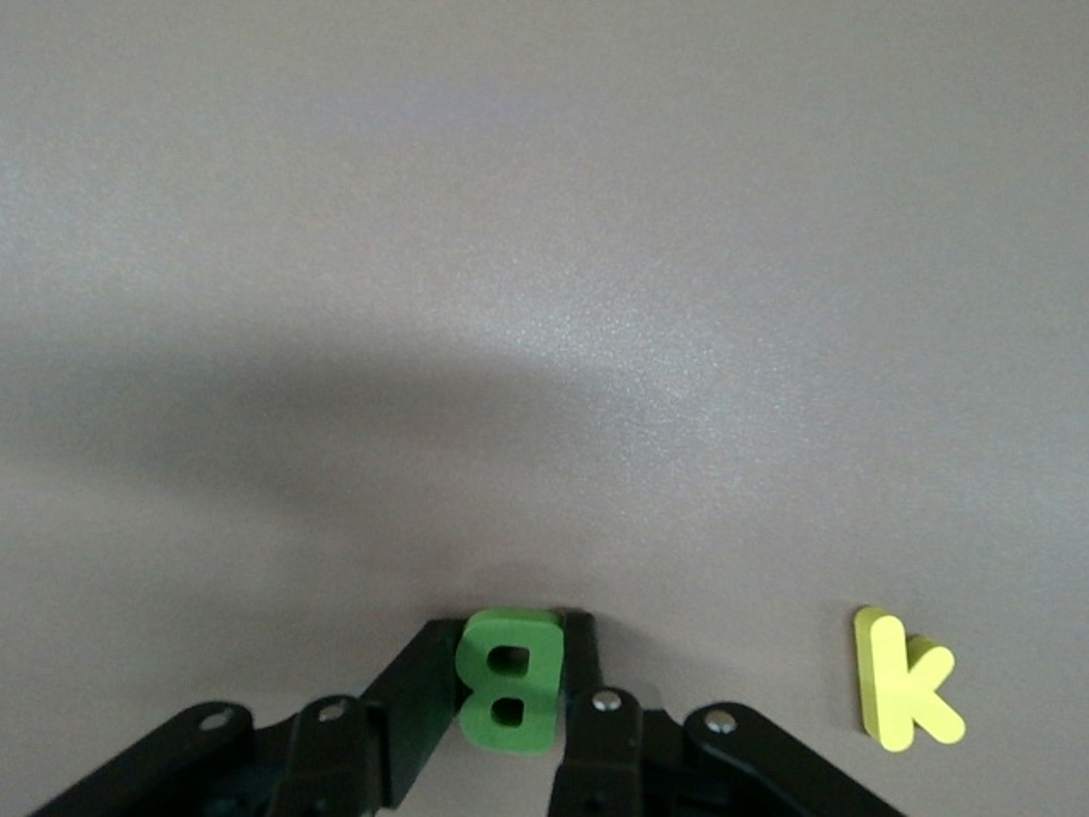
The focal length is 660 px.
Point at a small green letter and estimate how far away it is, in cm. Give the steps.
Pixel: (513, 647)
Edge pixels: (509, 608), (509, 751)
Size in the image = 751 − 608 = 143 px
Physical size ≈ 3.3 cm
Depth = focal length × physical size / size in the image = 660 × 3.3 / 143 = 15.2 cm
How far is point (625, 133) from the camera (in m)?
0.155
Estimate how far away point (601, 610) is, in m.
0.157
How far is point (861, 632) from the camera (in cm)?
15.8
